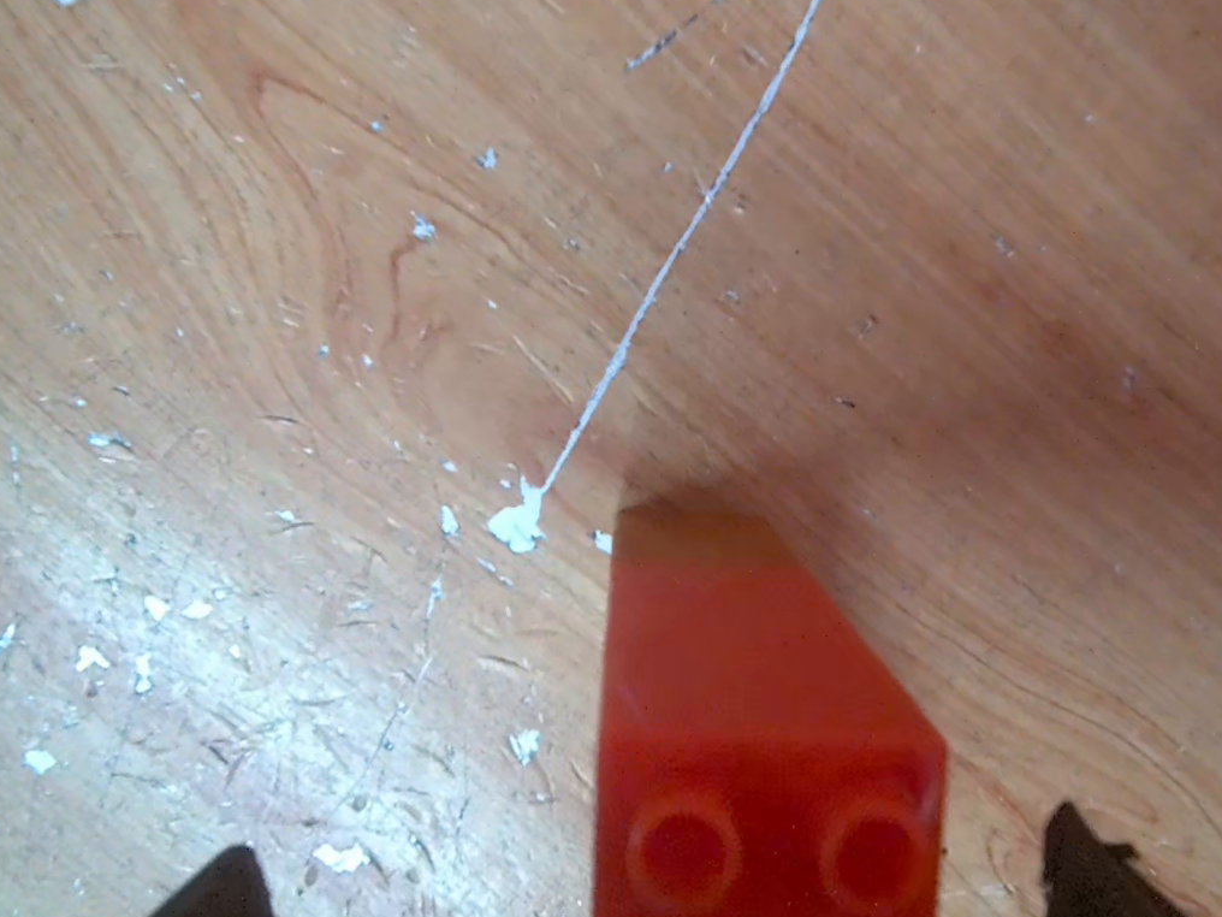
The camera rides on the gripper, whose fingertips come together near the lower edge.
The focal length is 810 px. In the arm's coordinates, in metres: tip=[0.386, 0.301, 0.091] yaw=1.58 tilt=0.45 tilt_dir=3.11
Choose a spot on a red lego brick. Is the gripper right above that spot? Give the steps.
Red lego brick: pixel (770, 849)
Spot straight below the gripper: (665, 887)
Error right in the picture ≈ 0.008 m
Error up in the picture ≈ 0.016 m
Picture right, in the arm's axes = (cos(yaw), sin(yaw)) = (cos(1.58), sin(1.58)) = (-0.009, 1.000)
Picture up, in the arm's axes = (-sin(yaw), cos(yaw)) = (-1.000, -0.009)
Move = error right × picture right + error up × picture up = 0.008 × (-0.009, 1.000) + 0.016 × (-1.000, -0.009) = (-0.016, 0.008) m
Target = tip + move = (0.386, 0.301) + (-0.016, 0.008) = (0.370, 0.309) m
Length of the move = √((-0.016)² + 0.008²) = 0.018 m
Lined up (within 0.02 m)? 0.018 < 0.02, so yes
